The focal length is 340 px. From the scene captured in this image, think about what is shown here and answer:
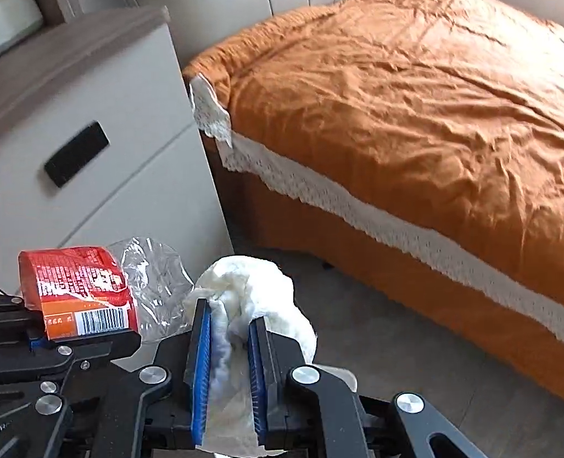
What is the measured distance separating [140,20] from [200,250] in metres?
0.409

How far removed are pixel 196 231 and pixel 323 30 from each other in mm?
657

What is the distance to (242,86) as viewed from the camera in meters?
0.656

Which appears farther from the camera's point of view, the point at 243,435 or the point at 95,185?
the point at 95,185

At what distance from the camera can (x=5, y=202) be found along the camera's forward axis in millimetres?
239

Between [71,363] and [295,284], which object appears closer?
[71,363]

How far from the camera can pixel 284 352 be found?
8.6 cm

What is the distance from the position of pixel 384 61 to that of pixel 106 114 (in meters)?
0.646

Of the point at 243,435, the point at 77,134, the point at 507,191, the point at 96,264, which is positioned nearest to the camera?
the point at 243,435

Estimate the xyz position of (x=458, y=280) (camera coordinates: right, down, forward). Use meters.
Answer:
(0.339, 0.095, 0.576)

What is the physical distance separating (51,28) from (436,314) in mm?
947

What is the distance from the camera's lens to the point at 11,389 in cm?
9.0

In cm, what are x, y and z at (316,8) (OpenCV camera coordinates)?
(12.5, -63.7, 82.8)

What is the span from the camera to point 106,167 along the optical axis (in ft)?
1.112

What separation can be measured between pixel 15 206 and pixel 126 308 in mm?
202

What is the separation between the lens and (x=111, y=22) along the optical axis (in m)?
0.285

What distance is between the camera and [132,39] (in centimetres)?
28.1

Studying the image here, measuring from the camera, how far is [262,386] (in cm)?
7.2

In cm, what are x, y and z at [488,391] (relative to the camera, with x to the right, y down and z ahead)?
(60.4, 44.7, 74.1)

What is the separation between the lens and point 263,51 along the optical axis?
0.673 m

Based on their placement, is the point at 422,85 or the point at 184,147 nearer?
the point at 184,147

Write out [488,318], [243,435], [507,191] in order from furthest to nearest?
[488,318], [507,191], [243,435]

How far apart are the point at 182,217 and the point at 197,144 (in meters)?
0.118
